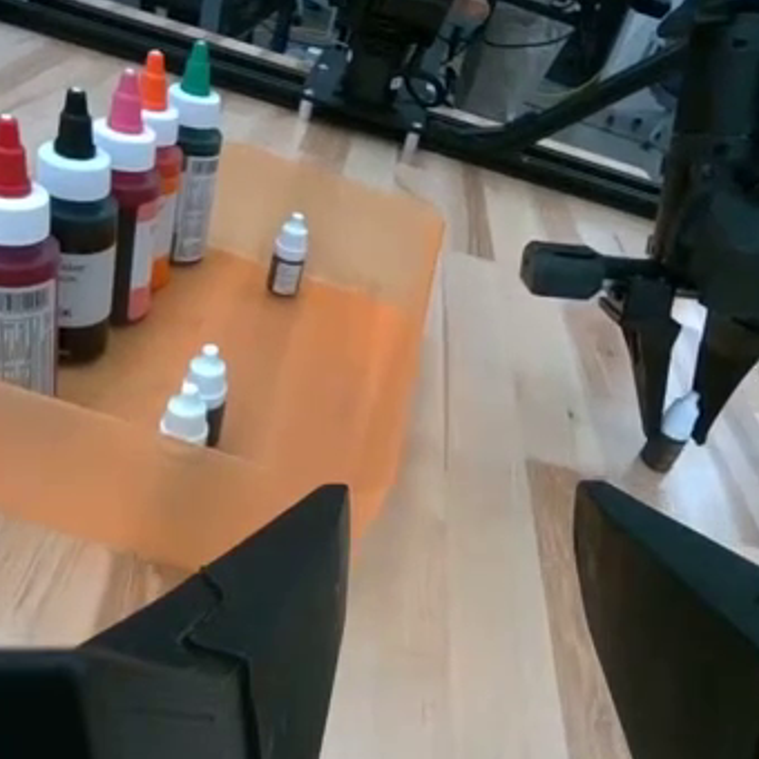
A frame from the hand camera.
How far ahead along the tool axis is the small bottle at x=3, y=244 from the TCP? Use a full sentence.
The along-axis distance from the fingertips to the small bottle at x=3, y=244 works out to 15.4 centimetres.

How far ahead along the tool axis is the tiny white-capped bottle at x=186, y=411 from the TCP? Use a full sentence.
The along-axis distance from the fingertips to the tiny white-capped bottle at x=186, y=411 works out to 15.7 centimetres.

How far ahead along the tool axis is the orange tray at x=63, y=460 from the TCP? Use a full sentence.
The along-axis distance from the fingertips to the orange tray works out to 12.1 centimetres.

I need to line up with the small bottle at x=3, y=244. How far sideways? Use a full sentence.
The left-right offset of the small bottle at x=3, y=244 with respect to the end effector is 14.9 centimetres left.

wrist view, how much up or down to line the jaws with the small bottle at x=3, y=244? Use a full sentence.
In the gripper's own frame, the small bottle at x=3, y=244's up/down displacement from the approach line is 1.9 centimetres up.

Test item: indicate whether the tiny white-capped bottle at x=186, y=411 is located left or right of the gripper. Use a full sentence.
With the gripper as reference, the tiny white-capped bottle at x=186, y=411 sits to the left.

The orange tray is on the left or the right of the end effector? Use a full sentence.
Compared with the jaws, the orange tray is off to the left.

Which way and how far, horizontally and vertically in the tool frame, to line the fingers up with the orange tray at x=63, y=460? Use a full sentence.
The in-plane displacement from the gripper axis to the orange tray at x=63, y=460 amounts to 12.3 centimetres left and 4.8 centimetres down.

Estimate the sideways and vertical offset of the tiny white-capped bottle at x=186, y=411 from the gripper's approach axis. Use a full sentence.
To line the gripper up with the tiny white-capped bottle at x=186, y=411 in its own frame, it should move 9.2 centimetres left and 4.4 centimetres down.

